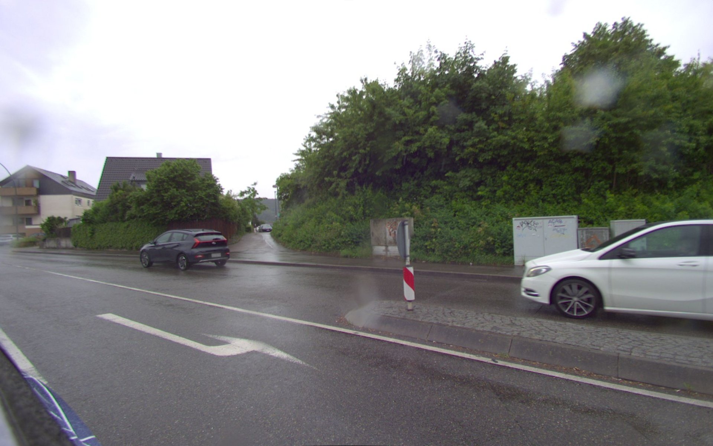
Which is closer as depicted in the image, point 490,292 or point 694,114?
point 490,292

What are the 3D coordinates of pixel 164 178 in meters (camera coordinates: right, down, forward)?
(-11.03, -2.47, 21.90)

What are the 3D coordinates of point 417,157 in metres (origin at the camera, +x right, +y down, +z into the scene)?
(3.58, -3.35, 19.82)

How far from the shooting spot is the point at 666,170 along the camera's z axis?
13.8 meters

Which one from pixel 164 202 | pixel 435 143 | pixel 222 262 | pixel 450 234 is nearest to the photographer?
pixel 222 262

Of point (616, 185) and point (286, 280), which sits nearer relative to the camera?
point (286, 280)

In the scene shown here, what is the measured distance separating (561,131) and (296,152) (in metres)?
17.0

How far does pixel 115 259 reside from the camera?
67.4 feet

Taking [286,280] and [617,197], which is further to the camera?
[617,197]

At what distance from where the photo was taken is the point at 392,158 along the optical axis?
16620 millimetres

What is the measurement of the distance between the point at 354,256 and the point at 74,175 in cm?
6859

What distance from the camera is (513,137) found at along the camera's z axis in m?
14.5

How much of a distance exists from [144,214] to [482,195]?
18684mm

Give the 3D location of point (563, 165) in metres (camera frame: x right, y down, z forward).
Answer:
(8.16, -2.08, 14.24)

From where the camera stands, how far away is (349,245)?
1641 centimetres

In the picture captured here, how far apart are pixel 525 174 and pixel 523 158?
2.45 feet

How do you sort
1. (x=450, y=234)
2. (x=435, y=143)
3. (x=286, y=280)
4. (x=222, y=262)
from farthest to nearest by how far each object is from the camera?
(x=435, y=143), (x=450, y=234), (x=222, y=262), (x=286, y=280)

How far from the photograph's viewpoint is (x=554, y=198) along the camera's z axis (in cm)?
1430

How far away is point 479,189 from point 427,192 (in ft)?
7.56

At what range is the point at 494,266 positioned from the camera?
40.8 feet

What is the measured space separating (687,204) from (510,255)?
571cm

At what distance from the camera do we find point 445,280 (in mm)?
10240

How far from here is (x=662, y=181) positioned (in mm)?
14204
